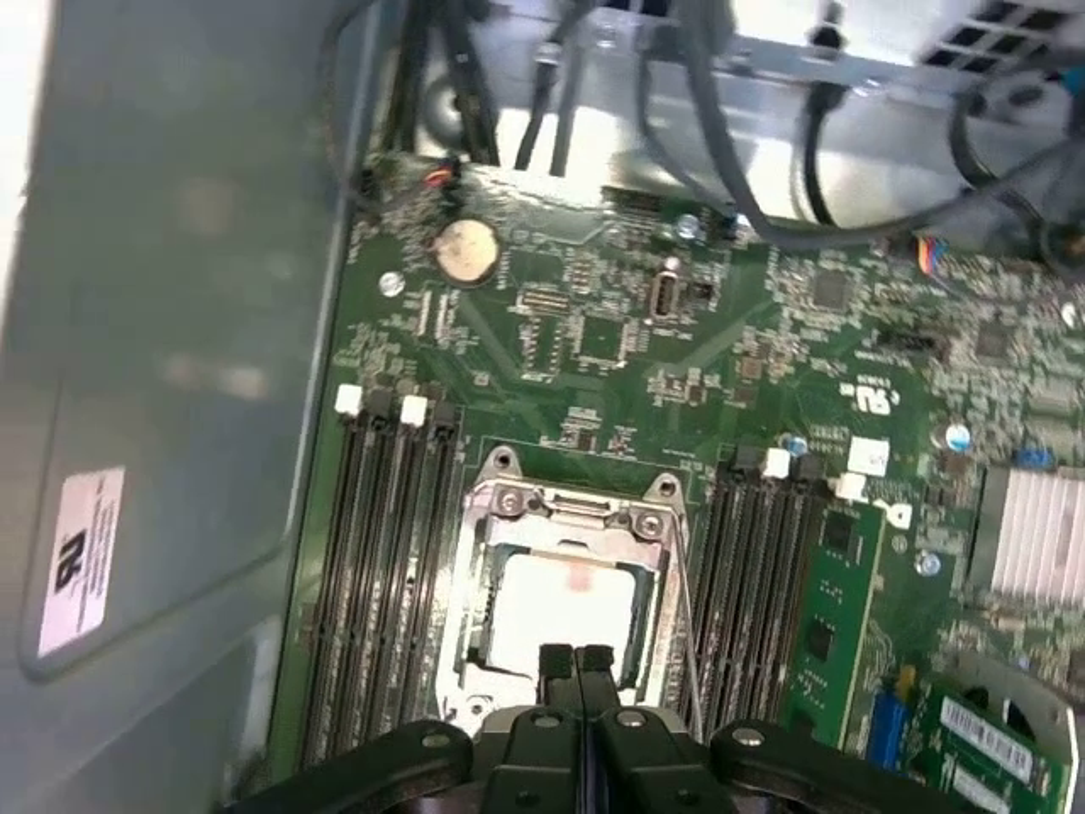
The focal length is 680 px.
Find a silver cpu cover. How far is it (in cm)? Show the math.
Location: (560, 563)
Edges: (454, 583), (676, 618)
Span in the image = sqrt((676 - 454)^2 + (618 - 583)^2) = 225 px
Physical span ≈ 7.5 cm
Distance from the camera = focal length * physical span / span in the image = 680 * 7.5 / 225 = 22.7 cm
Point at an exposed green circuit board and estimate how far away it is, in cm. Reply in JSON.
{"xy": [831, 348], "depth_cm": 22.6}
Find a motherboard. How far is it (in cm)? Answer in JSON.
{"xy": [684, 445], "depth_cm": 22.5}
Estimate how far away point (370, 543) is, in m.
0.22
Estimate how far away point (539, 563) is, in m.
0.22
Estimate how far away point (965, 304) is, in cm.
22.6
